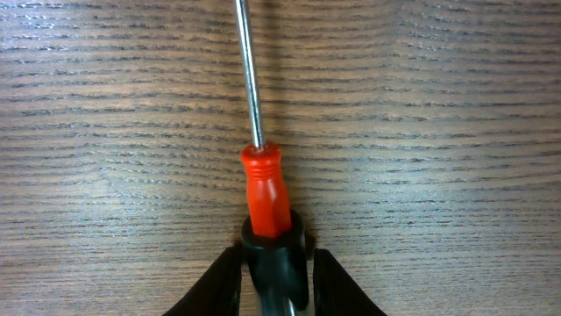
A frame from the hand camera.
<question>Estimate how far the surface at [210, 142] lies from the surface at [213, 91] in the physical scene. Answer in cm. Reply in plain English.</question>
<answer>The Euclidean distance from the surface at [213, 91] to the surface at [210, 142] measures 1.4 cm.</answer>
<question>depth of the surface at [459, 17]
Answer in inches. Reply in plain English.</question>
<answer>Looking through the camera, the surface at [459, 17] is about 2.7 in away.</answer>
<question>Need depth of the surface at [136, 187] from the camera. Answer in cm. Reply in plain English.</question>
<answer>The range from the camera to the surface at [136, 187] is 8.4 cm.</answer>
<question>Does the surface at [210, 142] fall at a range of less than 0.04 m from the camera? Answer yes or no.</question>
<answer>no</answer>
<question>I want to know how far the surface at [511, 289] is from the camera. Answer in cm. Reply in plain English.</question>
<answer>Seen from the camera, the surface at [511, 289] lies at a depth of 11.9 cm.</answer>
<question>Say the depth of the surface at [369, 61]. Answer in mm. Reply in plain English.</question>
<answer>In camera coordinates, the surface at [369, 61] has a depth of 71 mm.</answer>
